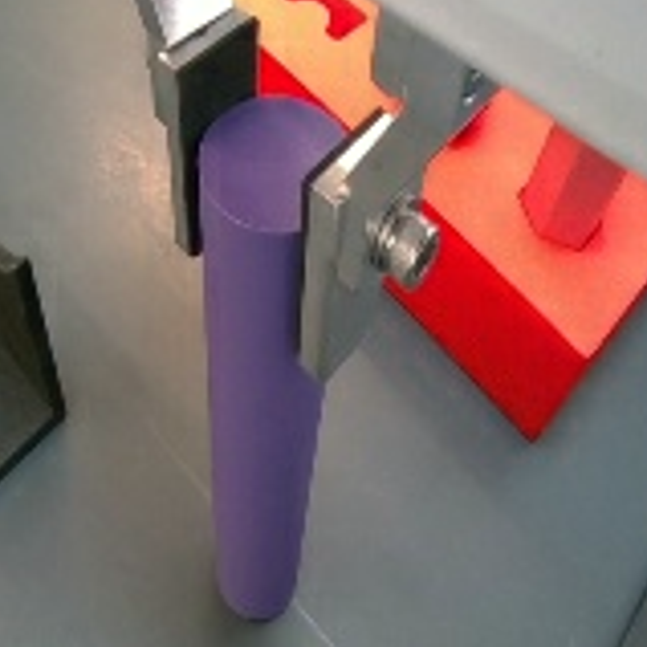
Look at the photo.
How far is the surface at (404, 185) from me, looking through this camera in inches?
4.8 in, roughly.
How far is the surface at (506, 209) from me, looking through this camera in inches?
11.3 in, roughly.
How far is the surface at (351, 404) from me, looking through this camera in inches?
11.3 in, roughly.
